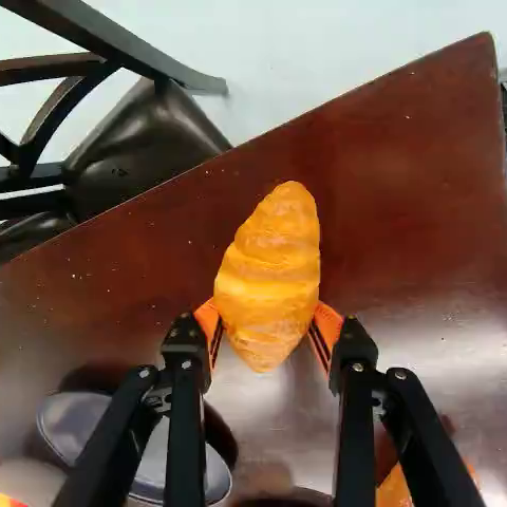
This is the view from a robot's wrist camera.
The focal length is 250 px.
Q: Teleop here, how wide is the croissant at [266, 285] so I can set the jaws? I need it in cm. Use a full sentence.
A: Measured across, the croissant at [266, 285] comes to 6.0 centimeters.
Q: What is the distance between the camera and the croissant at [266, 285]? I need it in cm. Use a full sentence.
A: The distance between the lens and the croissant at [266, 285] is 13.9 centimeters.
